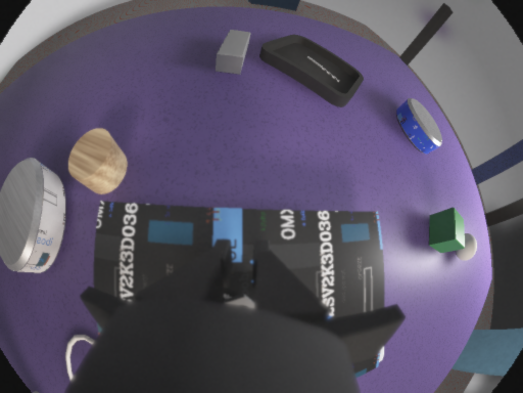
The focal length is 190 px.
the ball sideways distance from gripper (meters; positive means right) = 0.285
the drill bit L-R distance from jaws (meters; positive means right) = 0.085
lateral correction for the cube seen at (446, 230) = right
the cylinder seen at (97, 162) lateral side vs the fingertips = left
